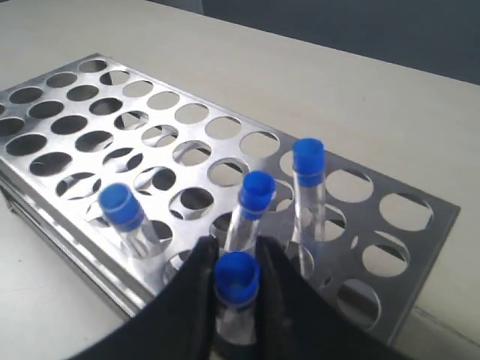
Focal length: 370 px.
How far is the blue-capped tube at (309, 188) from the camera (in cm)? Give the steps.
True size ≈ 5.1 cm
Edges: (309, 139), (309, 277)
Size in pixels = 277 - 139 = 138 px
Depth = focal length × true size / size in pixels = 370 × 5.1 / 138 = 13.7 cm
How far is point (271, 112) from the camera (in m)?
0.379
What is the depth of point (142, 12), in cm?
63.7
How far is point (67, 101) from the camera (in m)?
0.242
